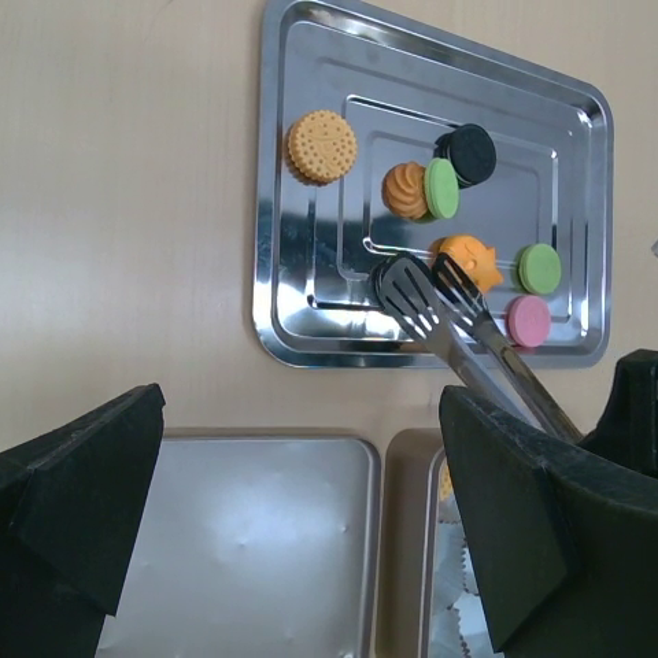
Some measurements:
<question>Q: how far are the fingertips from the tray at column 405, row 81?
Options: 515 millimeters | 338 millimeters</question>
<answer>338 millimeters</answer>
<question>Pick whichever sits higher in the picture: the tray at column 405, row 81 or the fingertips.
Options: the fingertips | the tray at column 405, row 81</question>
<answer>the tray at column 405, row 81</answer>
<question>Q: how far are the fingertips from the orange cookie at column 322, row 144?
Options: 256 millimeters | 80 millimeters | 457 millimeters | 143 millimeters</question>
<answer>256 millimeters</answer>
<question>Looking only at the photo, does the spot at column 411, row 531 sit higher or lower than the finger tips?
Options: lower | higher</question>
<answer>lower</answer>
